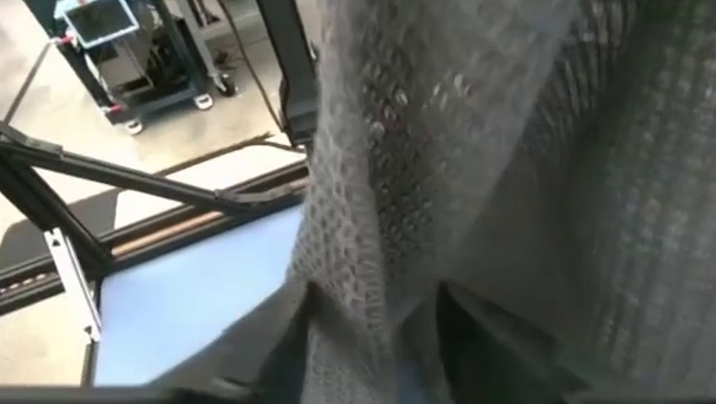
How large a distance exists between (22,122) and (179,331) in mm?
3216

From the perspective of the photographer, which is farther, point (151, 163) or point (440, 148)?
point (151, 163)

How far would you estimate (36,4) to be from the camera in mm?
2075

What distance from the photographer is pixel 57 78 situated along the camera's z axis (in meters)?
3.30

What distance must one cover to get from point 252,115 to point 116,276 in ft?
5.94

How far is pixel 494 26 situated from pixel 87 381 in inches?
23.50

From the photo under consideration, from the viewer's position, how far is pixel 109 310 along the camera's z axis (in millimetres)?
569

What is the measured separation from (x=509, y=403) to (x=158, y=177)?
572 millimetres

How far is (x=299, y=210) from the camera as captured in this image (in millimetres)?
624

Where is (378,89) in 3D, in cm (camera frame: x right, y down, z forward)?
(0.3, -2.0, 8.0)

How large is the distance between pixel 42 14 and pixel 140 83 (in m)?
0.54

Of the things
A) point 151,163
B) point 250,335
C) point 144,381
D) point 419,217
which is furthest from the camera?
point 151,163

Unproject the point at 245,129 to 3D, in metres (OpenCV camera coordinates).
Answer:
(-0.570, -0.366, 2.251)

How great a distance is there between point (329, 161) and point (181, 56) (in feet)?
8.47

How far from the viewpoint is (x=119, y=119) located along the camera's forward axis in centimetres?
248.3

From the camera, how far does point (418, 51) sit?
0.255ft

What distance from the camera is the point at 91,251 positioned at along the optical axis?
59.1 centimetres

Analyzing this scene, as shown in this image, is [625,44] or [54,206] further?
[54,206]

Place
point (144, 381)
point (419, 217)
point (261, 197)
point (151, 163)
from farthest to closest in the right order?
point (151, 163), point (261, 197), point (144, 381), point (419, 217)

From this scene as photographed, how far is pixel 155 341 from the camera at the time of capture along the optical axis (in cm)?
52.3

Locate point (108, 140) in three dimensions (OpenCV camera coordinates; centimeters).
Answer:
(-141.6, -35.0, 247.2)

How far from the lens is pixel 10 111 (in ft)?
9.93

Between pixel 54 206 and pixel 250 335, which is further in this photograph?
pixel 54 206
